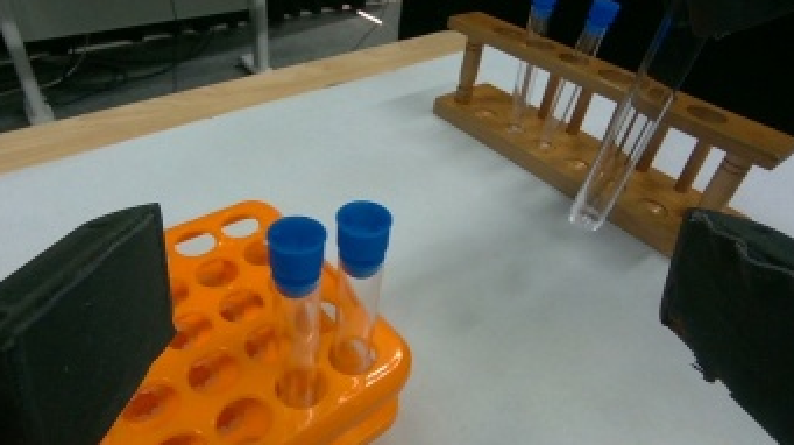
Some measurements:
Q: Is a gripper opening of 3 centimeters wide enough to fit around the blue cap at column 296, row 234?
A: Yep
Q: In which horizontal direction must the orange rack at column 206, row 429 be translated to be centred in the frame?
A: Right
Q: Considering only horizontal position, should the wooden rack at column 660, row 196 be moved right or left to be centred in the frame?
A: Left
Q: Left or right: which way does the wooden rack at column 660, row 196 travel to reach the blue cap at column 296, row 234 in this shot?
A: Left
